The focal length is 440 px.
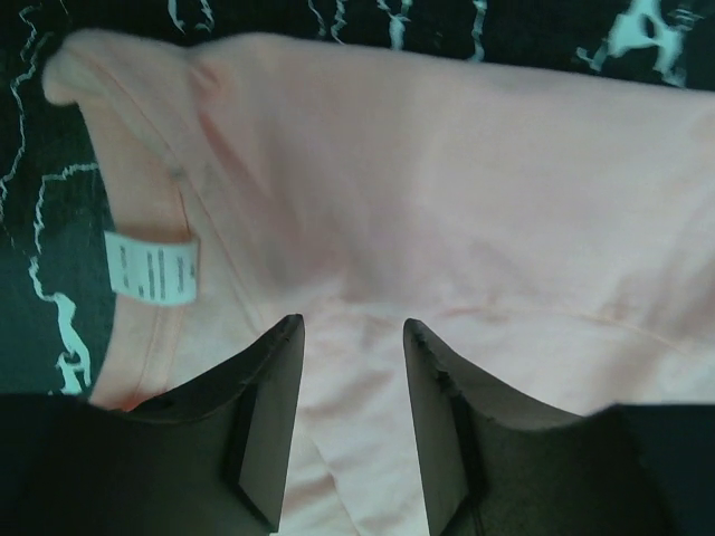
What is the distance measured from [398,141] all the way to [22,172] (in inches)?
5.27

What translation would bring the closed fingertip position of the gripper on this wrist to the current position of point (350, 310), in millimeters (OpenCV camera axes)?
(-2, -2, 40)

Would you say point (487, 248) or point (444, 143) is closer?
point (444, 143)

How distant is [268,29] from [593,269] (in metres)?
0.164

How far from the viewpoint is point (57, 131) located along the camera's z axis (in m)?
0.147

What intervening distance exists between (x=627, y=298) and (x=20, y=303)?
0.859ft

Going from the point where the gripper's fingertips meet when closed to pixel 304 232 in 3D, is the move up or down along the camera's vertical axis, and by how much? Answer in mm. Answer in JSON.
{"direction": "up", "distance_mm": 35}

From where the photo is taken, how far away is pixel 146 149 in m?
0.151

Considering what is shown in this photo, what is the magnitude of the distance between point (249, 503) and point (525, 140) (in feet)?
0.500

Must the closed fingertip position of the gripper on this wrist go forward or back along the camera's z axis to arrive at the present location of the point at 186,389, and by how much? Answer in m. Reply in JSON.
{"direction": "back", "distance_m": 0.065}

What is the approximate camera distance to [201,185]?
0.159m

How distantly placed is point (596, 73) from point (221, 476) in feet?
0.582

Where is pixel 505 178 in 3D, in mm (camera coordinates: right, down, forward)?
(58, -37, 172)

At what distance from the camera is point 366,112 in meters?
0.155

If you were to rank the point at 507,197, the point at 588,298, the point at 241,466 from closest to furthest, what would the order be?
the point at 241,466
the point at 507,197
the point at 588,298

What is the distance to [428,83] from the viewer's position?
0.154 m

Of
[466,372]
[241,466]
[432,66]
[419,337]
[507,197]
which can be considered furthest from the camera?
[507,197]

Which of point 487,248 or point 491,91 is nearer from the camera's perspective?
point 491,91

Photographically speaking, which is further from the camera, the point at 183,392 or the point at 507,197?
the point at 507,197

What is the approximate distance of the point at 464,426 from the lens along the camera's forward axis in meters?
0.071

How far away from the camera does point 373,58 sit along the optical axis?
148mm

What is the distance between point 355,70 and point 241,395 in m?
0.116

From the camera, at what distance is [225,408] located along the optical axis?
2.80 inches

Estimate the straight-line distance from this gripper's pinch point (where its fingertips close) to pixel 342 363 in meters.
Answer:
0.057

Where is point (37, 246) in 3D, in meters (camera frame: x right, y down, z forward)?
(-0.122, -0.010, 0.163)

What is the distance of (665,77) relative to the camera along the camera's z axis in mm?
163

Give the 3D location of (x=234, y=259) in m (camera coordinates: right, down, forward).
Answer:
(-0.050, -0.005, 0.172)
